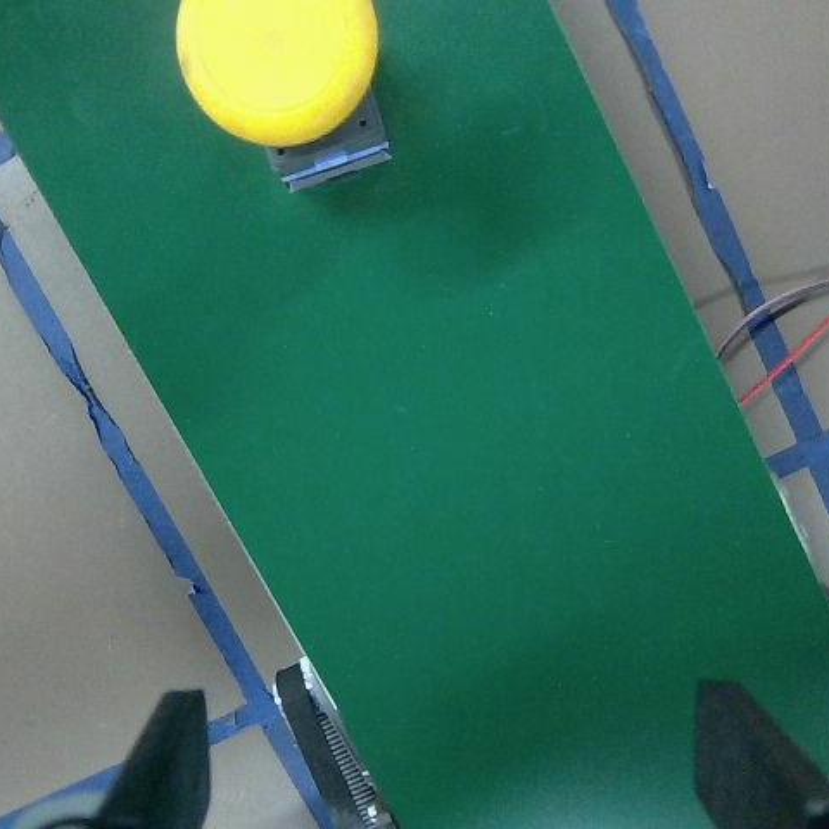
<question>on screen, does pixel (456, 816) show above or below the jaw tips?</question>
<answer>In the photo, pixel (456, 816) is below the jaw tips.</answer>
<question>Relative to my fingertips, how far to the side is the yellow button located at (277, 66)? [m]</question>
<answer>0.033 m to the left, roughly.</answer>
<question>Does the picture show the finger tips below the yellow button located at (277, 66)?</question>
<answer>Yes.</answer>
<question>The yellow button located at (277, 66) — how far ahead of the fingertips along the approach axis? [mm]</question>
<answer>8 mm more.</answer>
